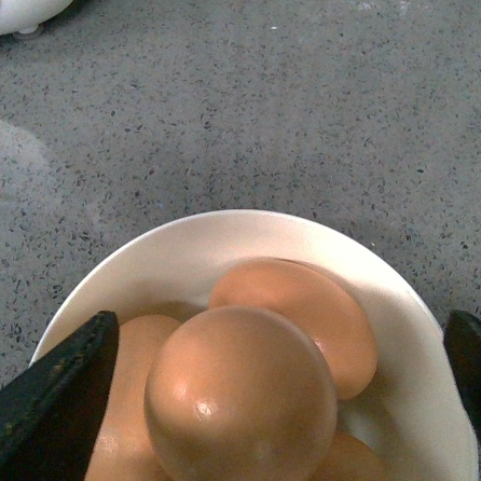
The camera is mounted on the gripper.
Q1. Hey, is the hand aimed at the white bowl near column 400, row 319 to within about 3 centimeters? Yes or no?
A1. no

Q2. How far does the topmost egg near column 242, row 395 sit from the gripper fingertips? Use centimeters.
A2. 2 centimeters

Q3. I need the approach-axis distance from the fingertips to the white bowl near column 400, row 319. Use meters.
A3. 0.02 meters

